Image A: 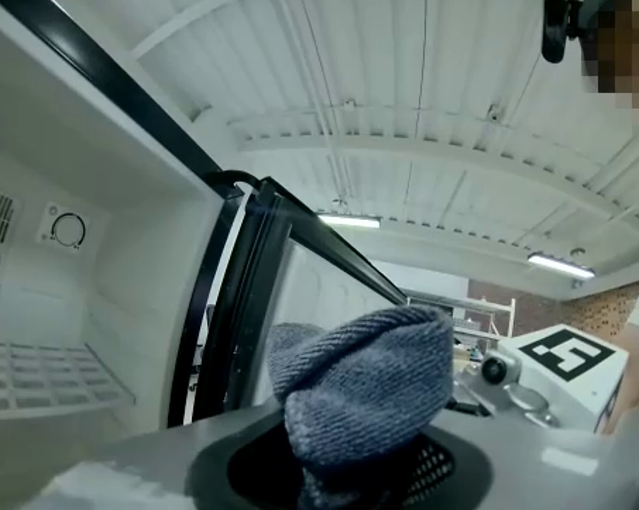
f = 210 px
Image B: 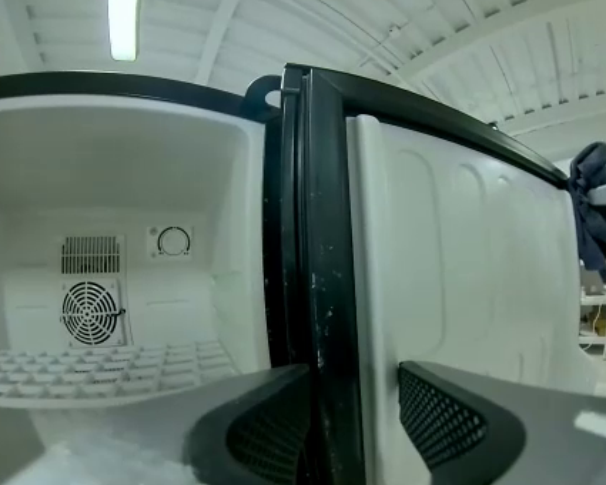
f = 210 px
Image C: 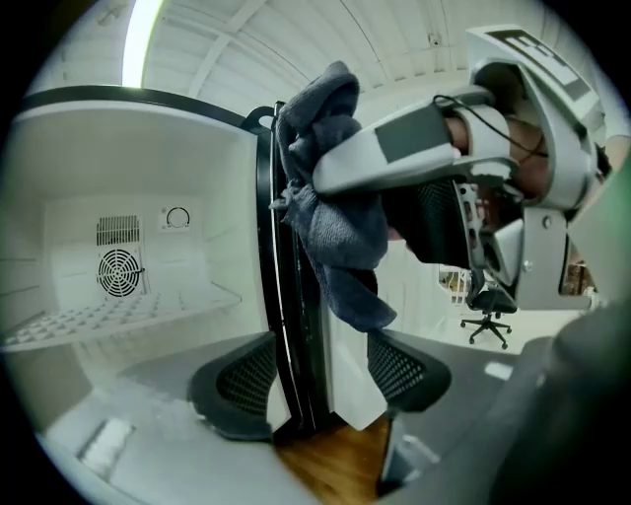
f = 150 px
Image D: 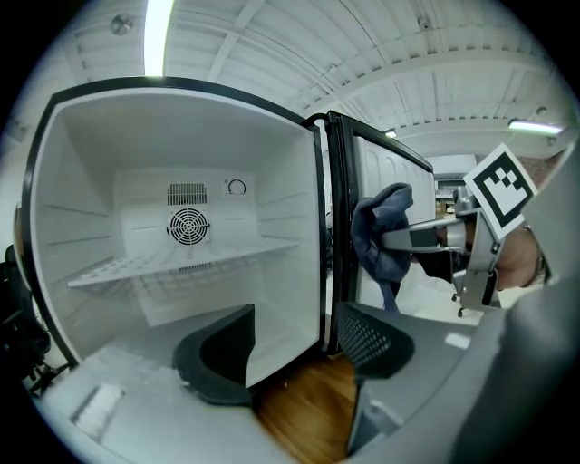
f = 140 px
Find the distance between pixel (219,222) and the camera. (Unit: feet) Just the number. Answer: 1.0
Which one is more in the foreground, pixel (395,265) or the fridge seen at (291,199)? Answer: pixel (395,265)
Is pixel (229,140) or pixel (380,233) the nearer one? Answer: pixel (380,233)
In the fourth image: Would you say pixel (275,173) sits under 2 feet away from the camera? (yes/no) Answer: yes
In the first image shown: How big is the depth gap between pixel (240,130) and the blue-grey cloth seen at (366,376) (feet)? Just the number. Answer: 7.5
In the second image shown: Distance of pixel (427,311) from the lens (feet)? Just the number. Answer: 0.4
